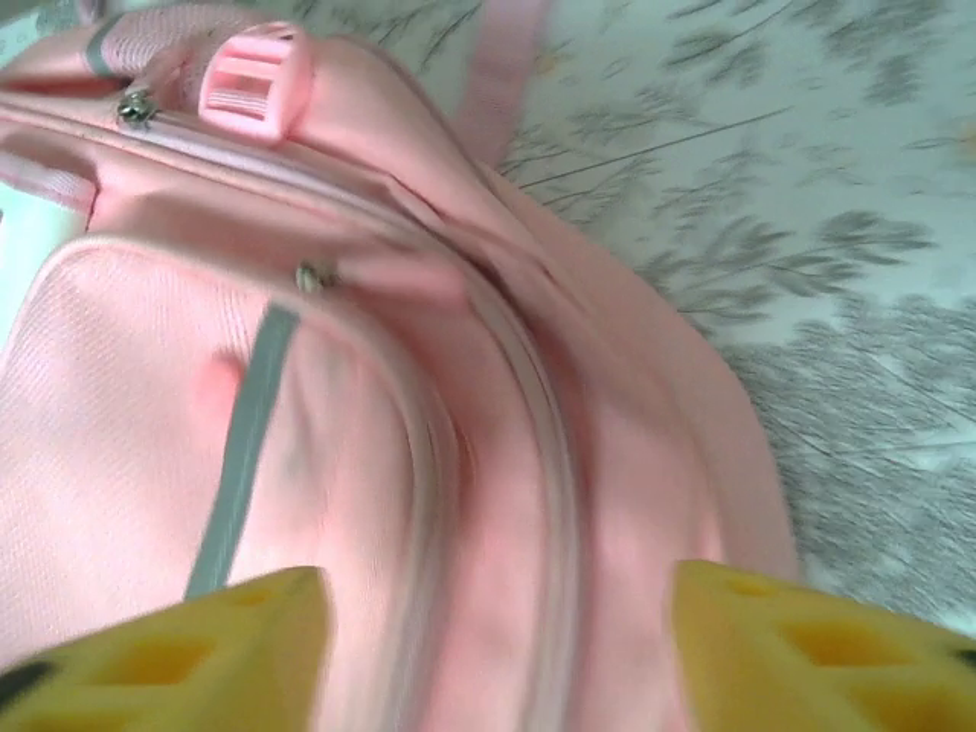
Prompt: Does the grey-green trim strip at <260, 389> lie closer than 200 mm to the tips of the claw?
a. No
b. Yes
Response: b

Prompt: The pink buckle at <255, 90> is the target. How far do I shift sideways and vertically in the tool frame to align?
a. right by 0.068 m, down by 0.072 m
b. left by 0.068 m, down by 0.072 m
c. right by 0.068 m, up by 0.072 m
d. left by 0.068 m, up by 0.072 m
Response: d

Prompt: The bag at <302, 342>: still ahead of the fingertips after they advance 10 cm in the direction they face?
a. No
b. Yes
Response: a

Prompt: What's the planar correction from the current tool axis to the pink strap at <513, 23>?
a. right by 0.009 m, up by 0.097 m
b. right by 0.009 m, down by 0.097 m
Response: a

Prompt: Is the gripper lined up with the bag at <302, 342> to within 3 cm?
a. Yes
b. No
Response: b

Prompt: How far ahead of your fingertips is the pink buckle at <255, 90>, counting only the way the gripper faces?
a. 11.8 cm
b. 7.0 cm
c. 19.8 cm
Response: a

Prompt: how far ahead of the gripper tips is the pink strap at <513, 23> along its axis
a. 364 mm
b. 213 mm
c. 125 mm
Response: b

